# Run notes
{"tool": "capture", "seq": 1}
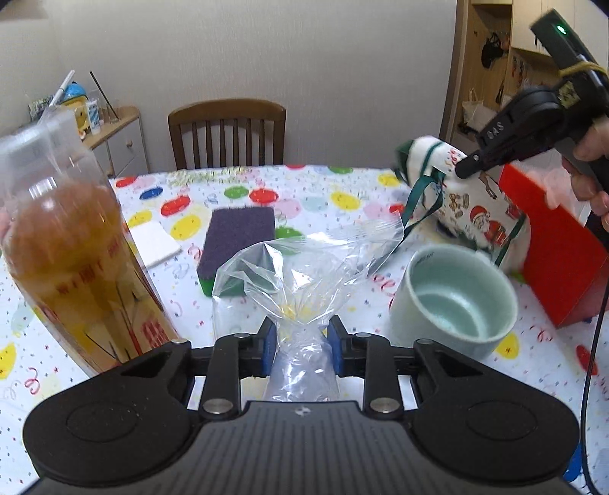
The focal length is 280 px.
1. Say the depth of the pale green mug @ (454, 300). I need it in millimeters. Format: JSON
{"estimate_mm": 210}
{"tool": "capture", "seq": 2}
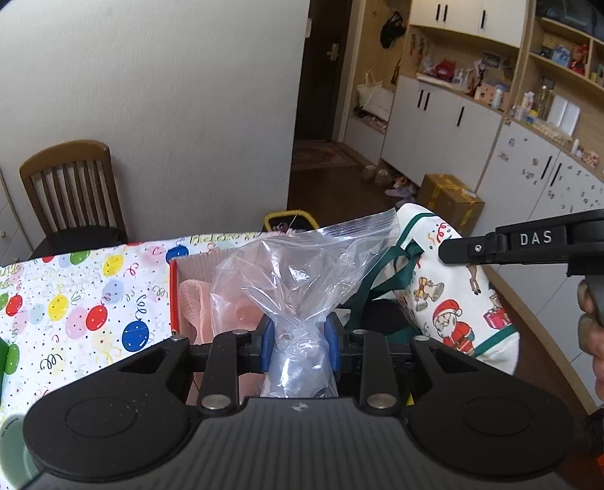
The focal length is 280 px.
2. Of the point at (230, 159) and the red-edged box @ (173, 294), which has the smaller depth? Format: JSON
{"estimate": "red-edged box @ (173, 294)"}
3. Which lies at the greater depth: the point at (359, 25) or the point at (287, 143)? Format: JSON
{"estimate": "point at (359, 25)"}
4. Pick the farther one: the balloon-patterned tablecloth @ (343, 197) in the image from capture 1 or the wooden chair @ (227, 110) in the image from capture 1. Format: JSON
{"estimate": "wooden chair"}
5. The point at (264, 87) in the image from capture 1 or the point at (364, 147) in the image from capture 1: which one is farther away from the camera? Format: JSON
{"estimate": "point at (364, 147) in the image from capture 1"}
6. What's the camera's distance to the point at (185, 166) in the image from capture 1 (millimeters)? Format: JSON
{"estimate_mm": 1039}
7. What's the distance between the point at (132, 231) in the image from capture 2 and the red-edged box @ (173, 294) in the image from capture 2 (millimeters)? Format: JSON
{"estimate_mm": 1056}
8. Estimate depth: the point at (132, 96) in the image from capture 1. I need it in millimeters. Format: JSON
{"estimate_mm": 838}
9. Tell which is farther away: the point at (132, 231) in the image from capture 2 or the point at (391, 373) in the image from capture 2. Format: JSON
{"estimate": "point at (132, 231) in the image from capture 2"}
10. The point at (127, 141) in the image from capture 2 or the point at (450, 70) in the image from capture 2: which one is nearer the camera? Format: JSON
{"estimate": "point at (127, 141) in the image from capture 2"}
